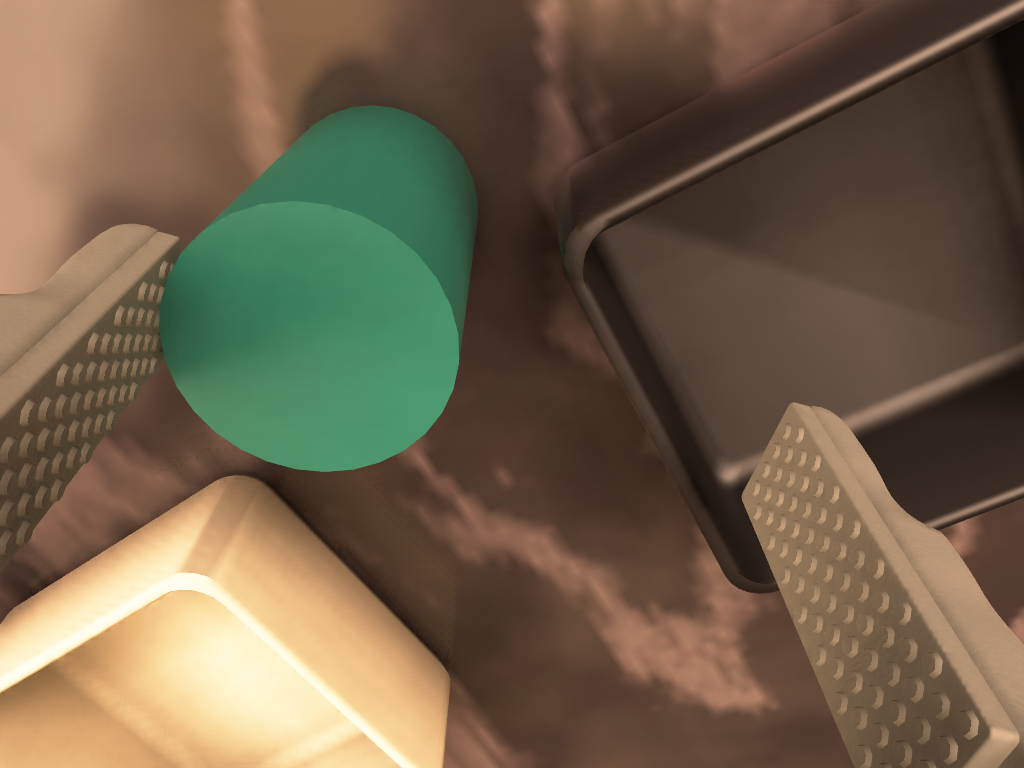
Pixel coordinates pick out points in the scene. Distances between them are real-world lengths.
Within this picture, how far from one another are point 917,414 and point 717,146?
0.342ft

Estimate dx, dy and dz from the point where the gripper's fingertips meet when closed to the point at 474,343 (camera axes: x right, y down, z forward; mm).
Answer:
(-5, -9, 68)

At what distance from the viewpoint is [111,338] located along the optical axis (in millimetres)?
110

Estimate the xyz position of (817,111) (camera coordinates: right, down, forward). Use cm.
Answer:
(5.2, -4.6, 14.4)

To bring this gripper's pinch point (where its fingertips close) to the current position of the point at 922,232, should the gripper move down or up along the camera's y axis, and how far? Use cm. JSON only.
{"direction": "up", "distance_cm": 3.4}

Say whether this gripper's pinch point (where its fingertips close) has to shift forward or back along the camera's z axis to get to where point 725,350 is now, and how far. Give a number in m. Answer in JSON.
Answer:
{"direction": "forward", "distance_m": 0.064}

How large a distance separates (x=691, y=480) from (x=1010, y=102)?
0.340 feet

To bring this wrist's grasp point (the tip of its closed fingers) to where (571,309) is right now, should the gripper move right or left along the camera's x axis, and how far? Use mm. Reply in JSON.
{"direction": "right", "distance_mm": 19}

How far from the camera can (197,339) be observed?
0.429ft

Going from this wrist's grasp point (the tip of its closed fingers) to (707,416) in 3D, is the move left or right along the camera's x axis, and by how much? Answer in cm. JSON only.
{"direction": "right", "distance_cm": 5.5}

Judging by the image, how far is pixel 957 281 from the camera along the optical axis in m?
0.20

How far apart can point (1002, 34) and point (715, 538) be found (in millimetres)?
118

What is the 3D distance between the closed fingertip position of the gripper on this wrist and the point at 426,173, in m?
0.04

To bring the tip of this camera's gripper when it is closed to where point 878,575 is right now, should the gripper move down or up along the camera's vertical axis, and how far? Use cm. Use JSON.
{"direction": "down", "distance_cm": 2.6}

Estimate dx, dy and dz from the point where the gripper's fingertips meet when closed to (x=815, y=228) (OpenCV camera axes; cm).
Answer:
(7.4, -3.5, 4.9)

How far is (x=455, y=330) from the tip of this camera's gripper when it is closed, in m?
0.02

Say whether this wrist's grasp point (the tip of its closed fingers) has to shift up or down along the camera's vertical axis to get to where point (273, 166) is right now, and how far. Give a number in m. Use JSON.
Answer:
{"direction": "up", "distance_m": 0.038}

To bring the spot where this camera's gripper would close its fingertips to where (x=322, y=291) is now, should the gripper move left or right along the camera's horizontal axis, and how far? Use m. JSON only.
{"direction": "left", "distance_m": 0.024}

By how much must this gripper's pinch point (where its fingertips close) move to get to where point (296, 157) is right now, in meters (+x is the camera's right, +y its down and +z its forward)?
(-0.033, -0.039, 0.002)

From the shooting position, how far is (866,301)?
8.02 inches
